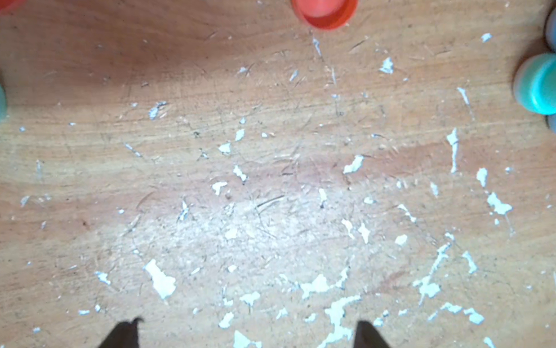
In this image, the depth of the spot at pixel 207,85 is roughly 150 mm.
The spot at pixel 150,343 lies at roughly 185 mm from the camera.
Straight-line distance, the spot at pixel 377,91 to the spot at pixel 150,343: 153 mm.
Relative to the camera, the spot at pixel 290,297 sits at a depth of 199 mm.
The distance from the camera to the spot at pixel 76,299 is 166 mm.
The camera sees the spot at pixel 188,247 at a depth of 173 mm.
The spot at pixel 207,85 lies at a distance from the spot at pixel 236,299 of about 99 mm.
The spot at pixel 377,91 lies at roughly 173 mm from the camera.
